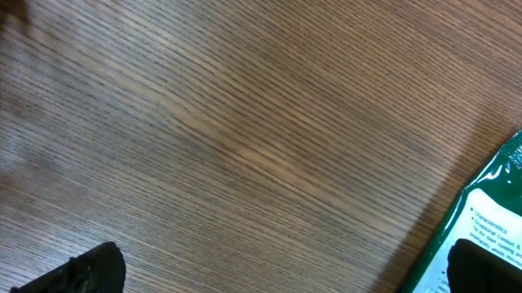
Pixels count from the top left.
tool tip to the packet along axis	6.6 centimetres.
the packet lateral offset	12.9 centimetres to the right.
